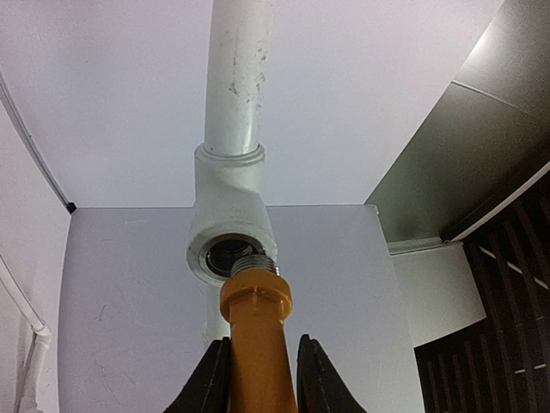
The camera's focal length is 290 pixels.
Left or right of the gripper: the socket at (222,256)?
left
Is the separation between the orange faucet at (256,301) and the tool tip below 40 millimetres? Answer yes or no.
yes
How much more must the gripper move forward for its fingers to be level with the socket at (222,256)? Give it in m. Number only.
0.04
